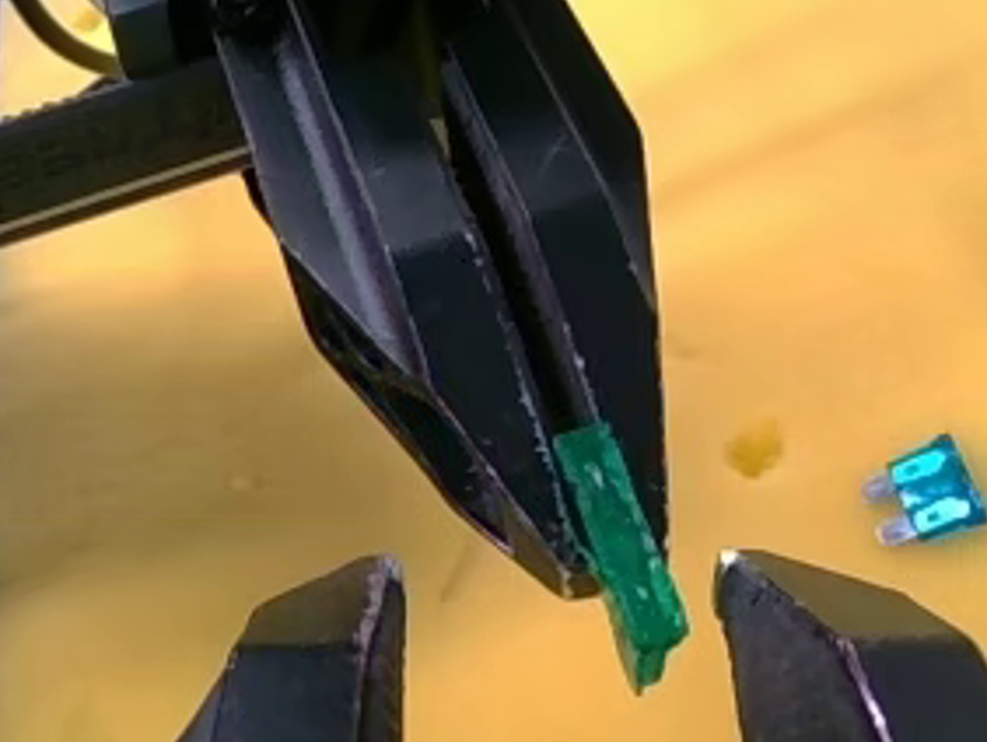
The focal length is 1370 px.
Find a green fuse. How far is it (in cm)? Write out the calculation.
Pixel: (635, 568)
Opposite edges: (584, 424), (663, 667)
Apparent size = √((663 - 584)² + (667 - 424)²) = 256 px
Physical size ≈ 1.9 cm
Distance from the camera = focal length × physical size / apparent size = 1370 × 1.9 / 256 = 10.2 cm
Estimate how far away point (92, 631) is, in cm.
30.0
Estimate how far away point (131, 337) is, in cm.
34.3
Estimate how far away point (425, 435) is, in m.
0.12
